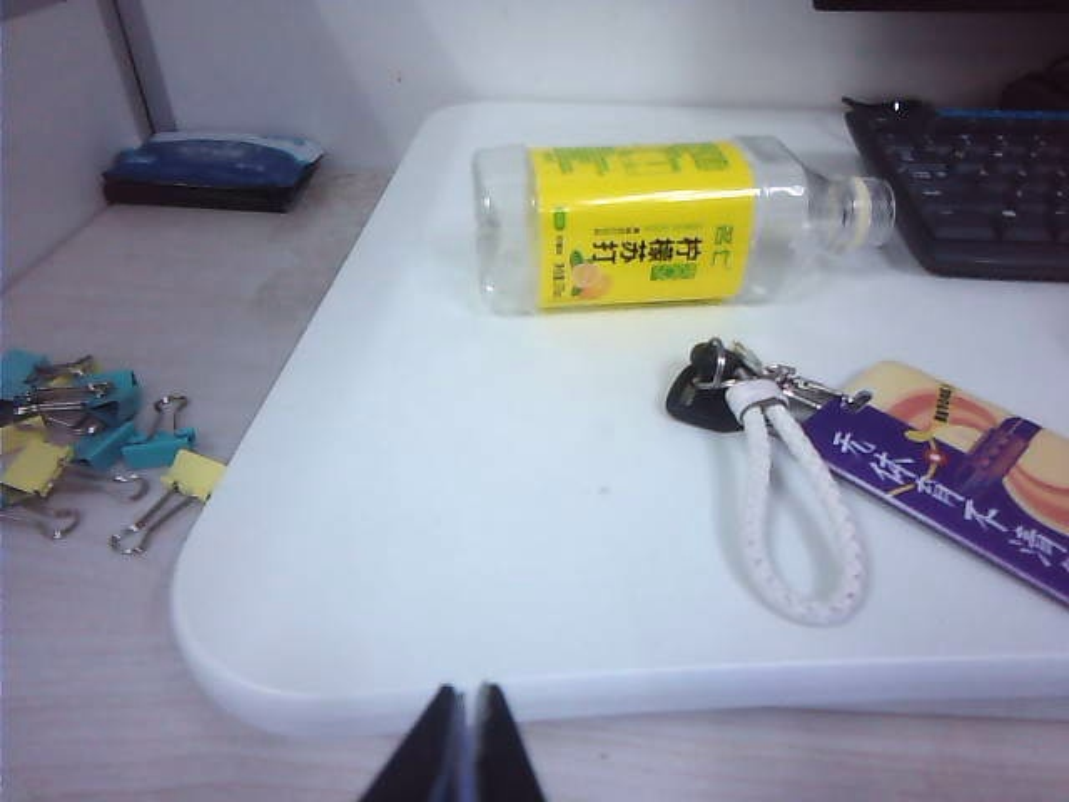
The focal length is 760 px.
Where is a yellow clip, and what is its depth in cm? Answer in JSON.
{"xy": [39, 463], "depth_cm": 30.9}
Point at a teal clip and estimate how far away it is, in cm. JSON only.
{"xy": [97, 450], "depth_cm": 31.5}
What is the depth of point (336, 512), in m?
0.229
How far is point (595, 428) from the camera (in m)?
0.258
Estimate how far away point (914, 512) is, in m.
0.223
